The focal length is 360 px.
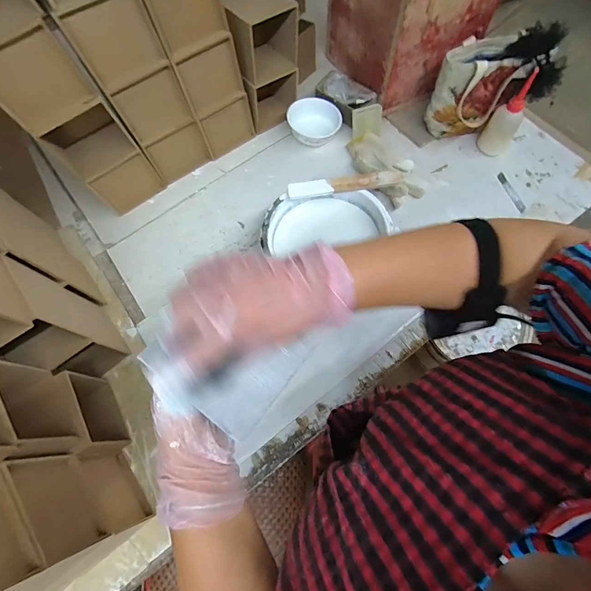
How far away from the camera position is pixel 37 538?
0.361 metres

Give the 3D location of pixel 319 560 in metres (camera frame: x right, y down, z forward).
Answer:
(0.017, 0.176, 0.246)

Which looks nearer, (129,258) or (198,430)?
(198,430)

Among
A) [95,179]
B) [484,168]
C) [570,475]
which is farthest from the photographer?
[484,168]

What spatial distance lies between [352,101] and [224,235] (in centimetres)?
40.3

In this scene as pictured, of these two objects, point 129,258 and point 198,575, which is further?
point 129,258

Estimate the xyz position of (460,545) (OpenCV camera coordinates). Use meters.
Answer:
(0.088, 0.133, 0.191)

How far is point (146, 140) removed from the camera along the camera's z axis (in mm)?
650

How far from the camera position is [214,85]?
25.17 inches

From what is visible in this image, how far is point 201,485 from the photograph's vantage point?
11.83 inches

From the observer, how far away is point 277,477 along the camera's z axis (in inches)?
28.88

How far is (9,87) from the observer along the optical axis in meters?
0.480

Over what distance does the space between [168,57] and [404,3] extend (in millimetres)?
409

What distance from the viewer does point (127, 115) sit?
59.8 cm

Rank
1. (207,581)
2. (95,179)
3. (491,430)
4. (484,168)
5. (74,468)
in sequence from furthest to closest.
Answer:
(484,168), (95,179), (74,468), (207,581), (491,430)

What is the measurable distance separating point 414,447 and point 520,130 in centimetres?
83.0

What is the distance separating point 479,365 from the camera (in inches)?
10.99

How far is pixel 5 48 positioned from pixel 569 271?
655mm

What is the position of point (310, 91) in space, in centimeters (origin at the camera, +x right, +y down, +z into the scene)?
(3.7, -49.4, 84.2)

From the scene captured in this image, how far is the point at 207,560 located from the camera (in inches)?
11.24

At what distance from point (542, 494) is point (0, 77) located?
2.264ft

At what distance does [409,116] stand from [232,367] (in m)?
0.778

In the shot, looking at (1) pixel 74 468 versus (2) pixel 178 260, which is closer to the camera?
(1) pixel 74 468
